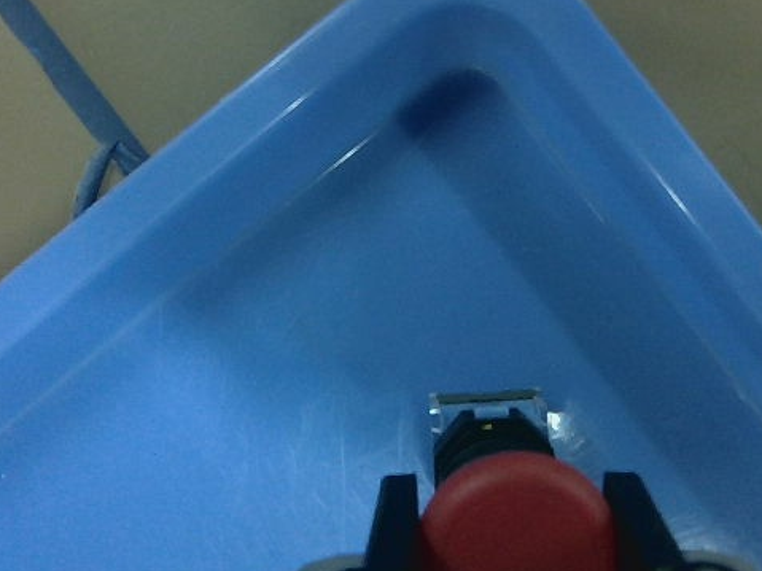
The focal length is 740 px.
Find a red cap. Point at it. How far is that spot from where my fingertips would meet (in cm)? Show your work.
Where the fingertips would meet: at (508, 517), depth ≈ 16.0 cm
Red cap: at (519, 544), depth ≈ 13.4 cm
Ahead = object depth - fingertip depth = 13.4 - 16.0 = -2.6 cm
Right of the fingertips ≈ 0.0 cm
Down from the fingertips ≈ -0.4 cm
Straight-line distance = sqrt(ahead^2 + right^2 + down^2) = sqrt((-2.6)^2 + 0.0^2 + (-0.4)^2) = 2.6 cm
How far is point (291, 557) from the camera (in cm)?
22.2
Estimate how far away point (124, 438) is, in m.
0.216
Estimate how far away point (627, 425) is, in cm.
22.3
